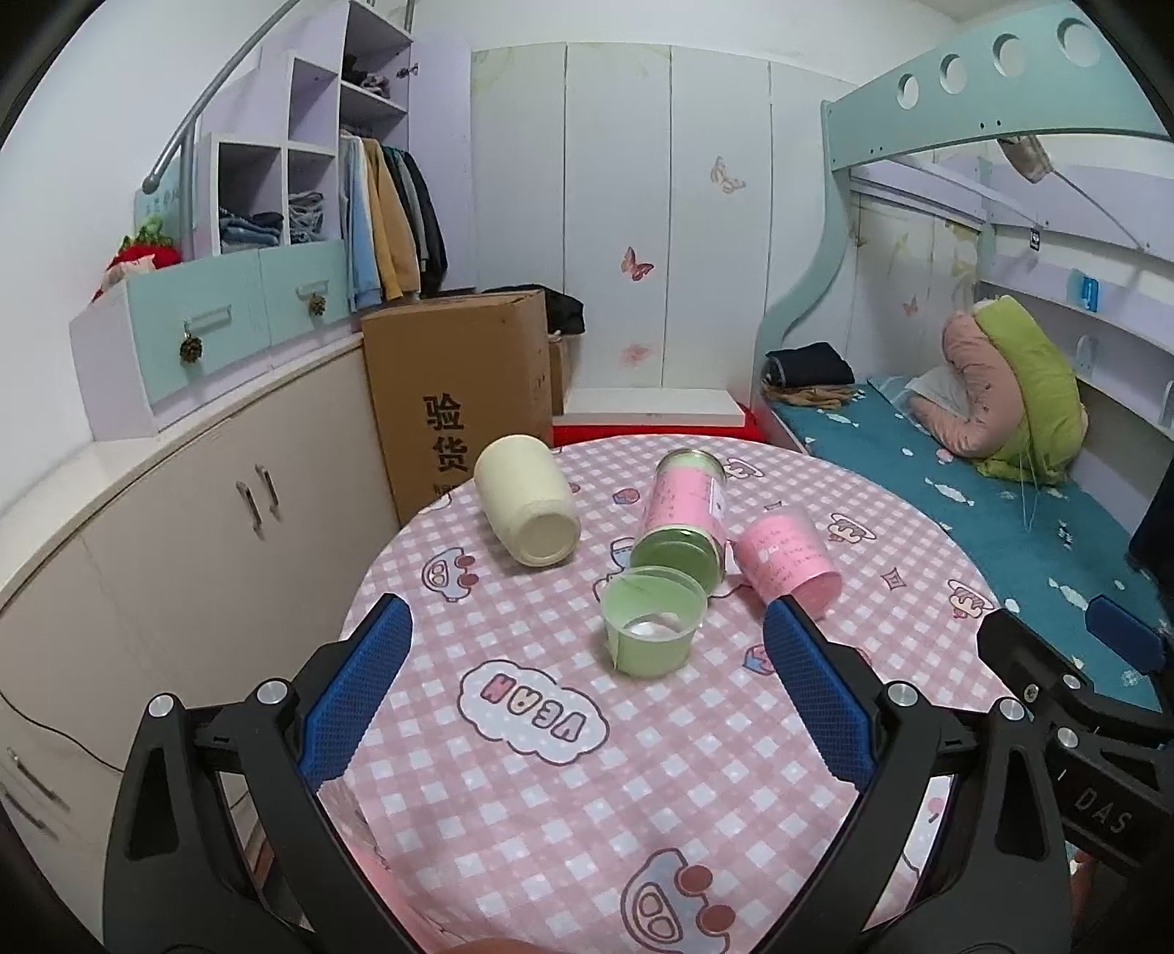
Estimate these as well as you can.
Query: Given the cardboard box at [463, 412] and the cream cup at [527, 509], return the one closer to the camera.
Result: the cream cup
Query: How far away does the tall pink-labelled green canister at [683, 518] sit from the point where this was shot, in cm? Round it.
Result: 30 centimeters
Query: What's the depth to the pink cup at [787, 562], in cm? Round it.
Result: 28 centimeters
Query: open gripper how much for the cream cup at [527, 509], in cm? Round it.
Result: 7 centimeters
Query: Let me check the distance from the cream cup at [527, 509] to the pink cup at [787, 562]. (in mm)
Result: 190 millimeters
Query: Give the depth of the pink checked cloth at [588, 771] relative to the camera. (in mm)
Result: 205 millimeters
